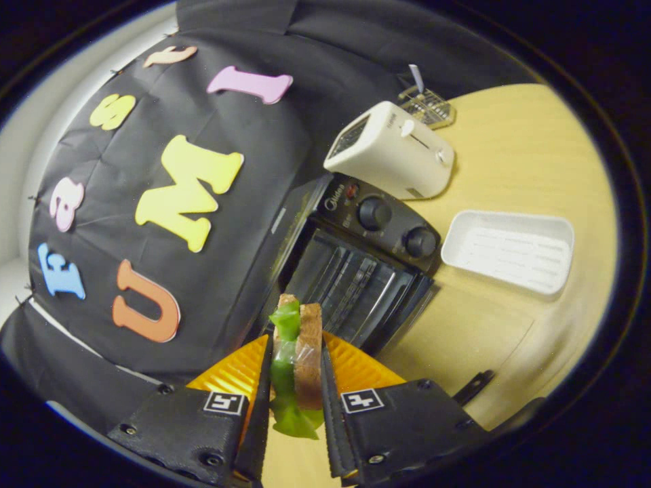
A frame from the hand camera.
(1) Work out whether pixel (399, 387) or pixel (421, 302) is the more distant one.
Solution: Pixel (421, 302).
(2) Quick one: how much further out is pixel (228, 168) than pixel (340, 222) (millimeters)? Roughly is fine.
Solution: Around 391 mm.
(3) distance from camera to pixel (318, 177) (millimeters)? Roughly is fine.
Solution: Around 655 mm.
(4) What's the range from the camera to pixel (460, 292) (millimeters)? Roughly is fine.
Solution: Around 243 mm.
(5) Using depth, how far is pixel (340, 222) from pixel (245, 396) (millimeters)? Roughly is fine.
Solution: Around 172 mm.
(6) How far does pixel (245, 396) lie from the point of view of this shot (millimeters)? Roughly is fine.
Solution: Around 57 mm.
